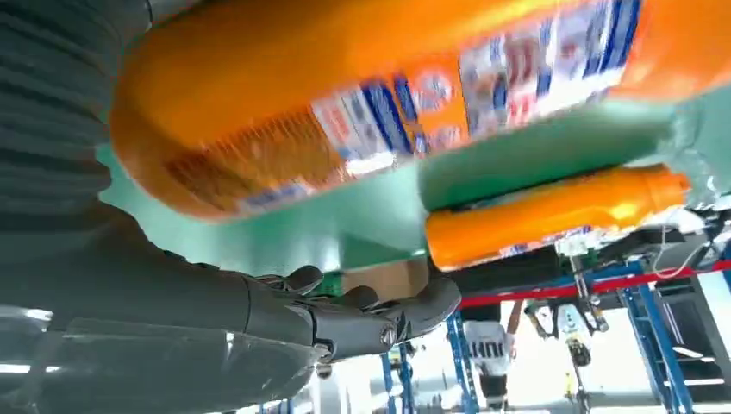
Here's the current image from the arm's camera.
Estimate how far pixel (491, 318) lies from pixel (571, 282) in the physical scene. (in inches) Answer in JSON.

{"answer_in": 23.4}

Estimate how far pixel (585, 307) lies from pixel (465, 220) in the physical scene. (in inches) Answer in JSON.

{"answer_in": 142.1}

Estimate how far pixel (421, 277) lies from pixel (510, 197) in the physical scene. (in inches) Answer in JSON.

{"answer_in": 18.5}

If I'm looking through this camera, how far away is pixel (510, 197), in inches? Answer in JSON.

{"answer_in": 16.5}

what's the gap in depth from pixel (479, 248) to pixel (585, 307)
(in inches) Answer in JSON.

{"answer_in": 116.2}

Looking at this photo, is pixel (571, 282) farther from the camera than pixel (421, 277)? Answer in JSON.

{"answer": true}

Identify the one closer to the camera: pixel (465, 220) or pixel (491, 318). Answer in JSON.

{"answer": "pixel (465, 220)"}

